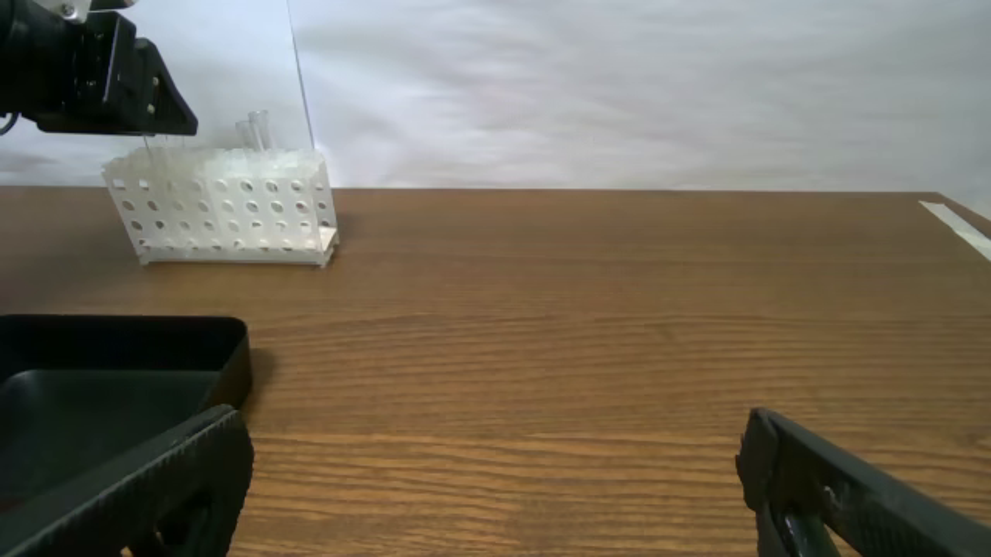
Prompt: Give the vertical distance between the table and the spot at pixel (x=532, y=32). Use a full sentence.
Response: Relative to the table, the height of the spot at pixel (x=532, y=32) is 17.6 centimetres.

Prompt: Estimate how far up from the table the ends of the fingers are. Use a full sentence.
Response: The tool tip's height over the table is 16.9 centimetres.

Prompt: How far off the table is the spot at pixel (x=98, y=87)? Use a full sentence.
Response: The spot at pixel (x=98, y=87) is 17.4 centimetres above the table.

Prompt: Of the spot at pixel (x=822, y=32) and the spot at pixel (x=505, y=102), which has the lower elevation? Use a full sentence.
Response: The one that's lower is the spot at pixel (x=505, y=102).

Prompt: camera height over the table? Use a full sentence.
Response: The camera is 24.9 centimetres above the table.

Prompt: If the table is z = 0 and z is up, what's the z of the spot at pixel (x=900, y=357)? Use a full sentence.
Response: Relative to the table, the height of the spot at pixel (x=900, y=357) is 0.0 centimetres.

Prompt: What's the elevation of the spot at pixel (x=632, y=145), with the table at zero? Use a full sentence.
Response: The spot at pixel (x=632, y=145) is 5.6 centimetres above the table.

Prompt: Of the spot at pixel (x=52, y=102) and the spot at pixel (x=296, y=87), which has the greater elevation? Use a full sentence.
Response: The one that's higher is the spot at pixel (x=52, y=102).

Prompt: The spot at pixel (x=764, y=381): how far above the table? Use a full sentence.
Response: Relative to the table, the height of the spot at pixel (x=764, y=381) is 0.0 centimetres.

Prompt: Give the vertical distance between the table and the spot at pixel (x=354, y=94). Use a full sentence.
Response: The spot at pixel (x=354, y=94) is 11.1 centimetres above the table.

